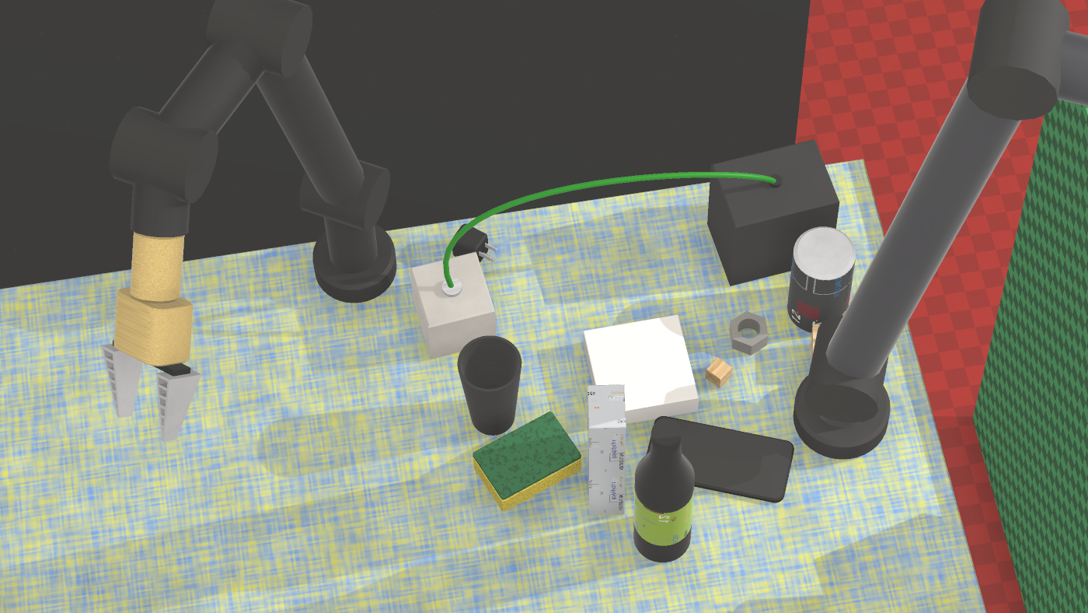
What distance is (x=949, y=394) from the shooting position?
3.879 meters

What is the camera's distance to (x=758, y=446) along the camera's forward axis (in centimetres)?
304.0

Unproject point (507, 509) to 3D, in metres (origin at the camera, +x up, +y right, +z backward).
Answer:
(-0.213, -0.039, -3.012)

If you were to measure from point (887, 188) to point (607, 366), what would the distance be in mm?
1091

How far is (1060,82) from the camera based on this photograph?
2.437m

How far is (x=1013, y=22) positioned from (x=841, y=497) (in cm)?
74.3

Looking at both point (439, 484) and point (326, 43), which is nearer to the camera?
point (439, 484)

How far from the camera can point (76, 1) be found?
10.621 feet

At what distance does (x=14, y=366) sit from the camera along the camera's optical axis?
3.114 m

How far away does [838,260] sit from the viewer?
302.3cm

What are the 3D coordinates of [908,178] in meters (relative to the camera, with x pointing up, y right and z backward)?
(0.181, 0.516, -4.057)

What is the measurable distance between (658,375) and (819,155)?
0.294 m

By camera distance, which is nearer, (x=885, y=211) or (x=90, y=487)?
(x=90, y=487)

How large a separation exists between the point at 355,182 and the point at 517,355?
24.6 centimetres

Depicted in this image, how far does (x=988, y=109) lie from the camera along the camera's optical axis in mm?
2460

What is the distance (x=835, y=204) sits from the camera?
3.063 metres

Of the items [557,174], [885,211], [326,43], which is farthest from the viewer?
[885,211]
